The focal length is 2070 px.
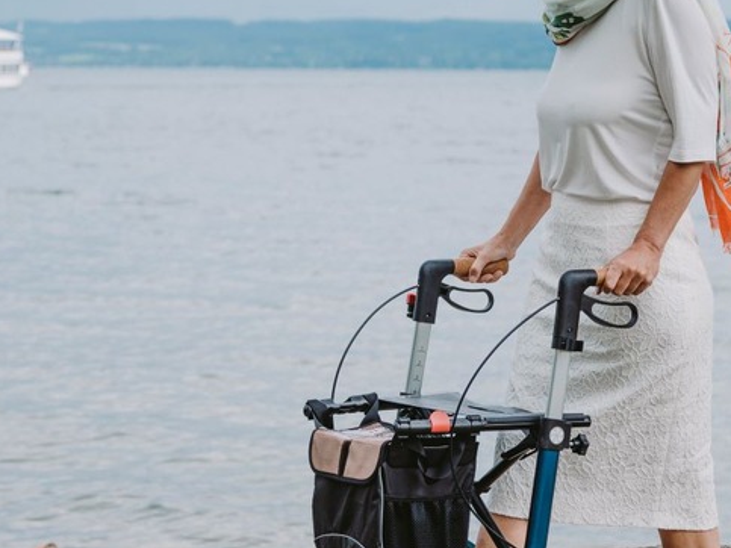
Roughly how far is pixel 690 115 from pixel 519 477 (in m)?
0.88

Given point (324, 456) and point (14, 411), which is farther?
point (14, 411)

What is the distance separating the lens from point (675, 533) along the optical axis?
472 cm

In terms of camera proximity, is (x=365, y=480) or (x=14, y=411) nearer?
(x=365, y=480)

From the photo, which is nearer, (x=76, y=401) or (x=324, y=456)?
(x=324, y=456)

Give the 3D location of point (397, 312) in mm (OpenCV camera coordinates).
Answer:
(372, 458, 24556)

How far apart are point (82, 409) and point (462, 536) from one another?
13048mm

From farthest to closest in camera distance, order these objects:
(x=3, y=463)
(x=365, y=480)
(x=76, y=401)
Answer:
(x=76, y=401) → (x=3, y=463) → (x=365, y=480)

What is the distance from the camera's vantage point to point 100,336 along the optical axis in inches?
877

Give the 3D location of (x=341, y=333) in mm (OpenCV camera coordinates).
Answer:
(-267, 655, 22691)

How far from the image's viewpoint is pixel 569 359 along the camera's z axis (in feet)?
14.9

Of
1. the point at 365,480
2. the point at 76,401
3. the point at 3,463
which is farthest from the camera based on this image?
the point at 76,401

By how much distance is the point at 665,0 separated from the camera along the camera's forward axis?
4.40m

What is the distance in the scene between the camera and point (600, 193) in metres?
4.59

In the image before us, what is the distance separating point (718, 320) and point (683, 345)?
68.0ft

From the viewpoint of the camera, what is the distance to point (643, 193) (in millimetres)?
4577

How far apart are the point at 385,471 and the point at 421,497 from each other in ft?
0.33

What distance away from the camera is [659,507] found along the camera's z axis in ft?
15.3

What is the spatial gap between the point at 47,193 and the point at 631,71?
4522 cm

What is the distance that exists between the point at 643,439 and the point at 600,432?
3.8 inches

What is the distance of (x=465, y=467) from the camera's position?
4.37 m

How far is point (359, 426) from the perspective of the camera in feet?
14.4

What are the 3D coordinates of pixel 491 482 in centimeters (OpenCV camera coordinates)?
(28, 46, 463)
